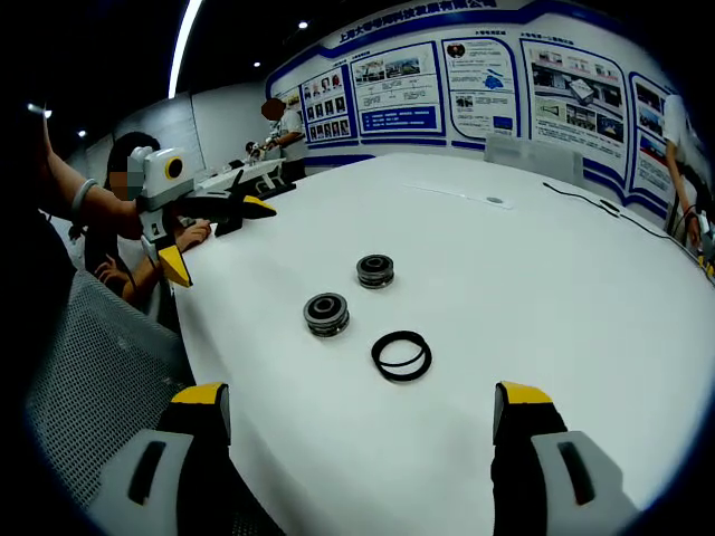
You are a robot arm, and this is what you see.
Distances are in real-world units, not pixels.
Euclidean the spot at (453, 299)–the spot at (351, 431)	15.7 cm
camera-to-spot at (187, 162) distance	19.8 cm
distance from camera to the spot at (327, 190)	63.1 cm
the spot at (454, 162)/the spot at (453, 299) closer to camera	the spot at (453, 299)
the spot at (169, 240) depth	18.9 cm
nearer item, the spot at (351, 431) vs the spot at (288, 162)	the spot at (351, 431)
